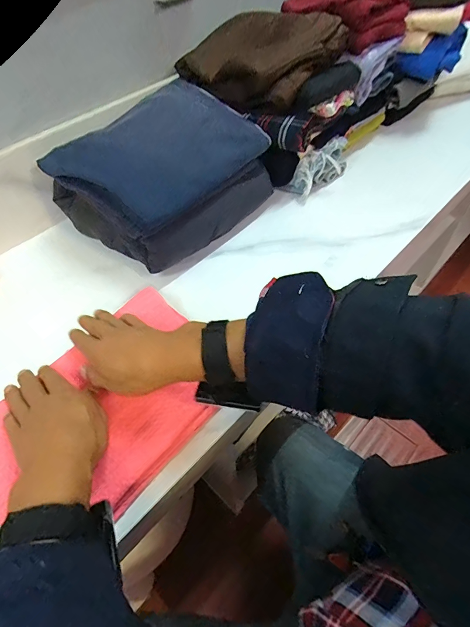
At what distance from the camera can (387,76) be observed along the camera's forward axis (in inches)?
28.17

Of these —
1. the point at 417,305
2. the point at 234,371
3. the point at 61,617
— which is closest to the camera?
the point at 61,617

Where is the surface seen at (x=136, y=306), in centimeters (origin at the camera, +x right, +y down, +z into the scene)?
(-13.3, -0.9, 48.6)

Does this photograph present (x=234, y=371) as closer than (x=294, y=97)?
Yes

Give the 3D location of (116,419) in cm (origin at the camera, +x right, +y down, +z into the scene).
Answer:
(-13.5, 12.2, 41.1)

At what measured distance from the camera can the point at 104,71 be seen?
2.129 feet

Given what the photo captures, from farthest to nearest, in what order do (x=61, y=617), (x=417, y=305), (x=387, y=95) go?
1. (x=387, y=95)
2. (x=417, y=305)
3. (x=61, y=617)

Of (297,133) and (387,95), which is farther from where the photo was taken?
(387,95)

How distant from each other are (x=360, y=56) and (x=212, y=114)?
30.1 centimetres

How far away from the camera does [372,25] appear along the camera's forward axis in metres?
0.618

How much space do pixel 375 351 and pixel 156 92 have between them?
0.597 metres

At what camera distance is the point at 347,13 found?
0.612 m

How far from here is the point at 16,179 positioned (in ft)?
1.907

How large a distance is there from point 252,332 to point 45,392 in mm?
245

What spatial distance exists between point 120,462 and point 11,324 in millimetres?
293

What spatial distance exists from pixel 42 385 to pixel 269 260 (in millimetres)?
371

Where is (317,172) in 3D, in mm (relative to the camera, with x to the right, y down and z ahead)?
(152, -257, 665)

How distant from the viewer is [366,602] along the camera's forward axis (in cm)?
32.2

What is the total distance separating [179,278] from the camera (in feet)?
1.861

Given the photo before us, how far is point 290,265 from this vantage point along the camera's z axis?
594 millimetres

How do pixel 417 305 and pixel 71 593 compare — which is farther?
pixel 417 305

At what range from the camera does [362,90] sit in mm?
659

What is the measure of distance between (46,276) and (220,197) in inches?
12.09
